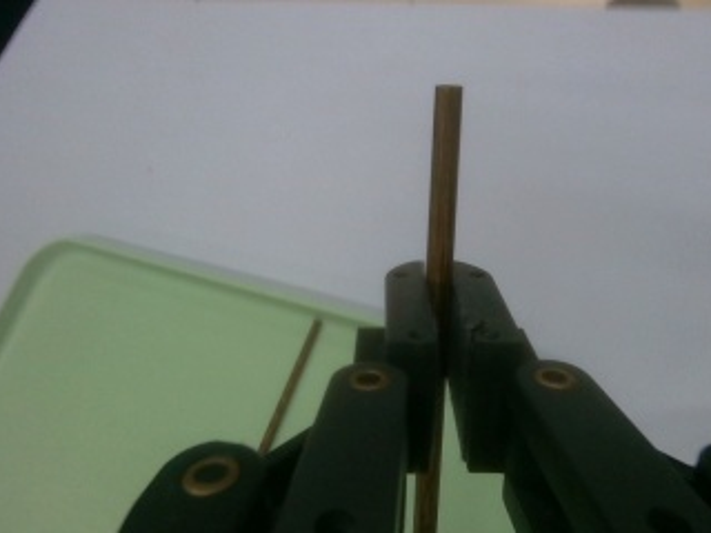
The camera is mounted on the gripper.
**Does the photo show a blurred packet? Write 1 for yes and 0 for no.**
0

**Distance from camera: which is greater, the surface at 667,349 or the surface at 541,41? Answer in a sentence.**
Between the surface at 541,41 and the surface at 667,349, the one that lies farther from the camera is the surface at 541,41.

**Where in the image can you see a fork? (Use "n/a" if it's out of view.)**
n/a

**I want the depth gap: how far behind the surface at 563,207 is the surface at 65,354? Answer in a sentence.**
The surface at 65,354 sits deeper in the scene than the surface at 563,207, by 8.7 centimeters.

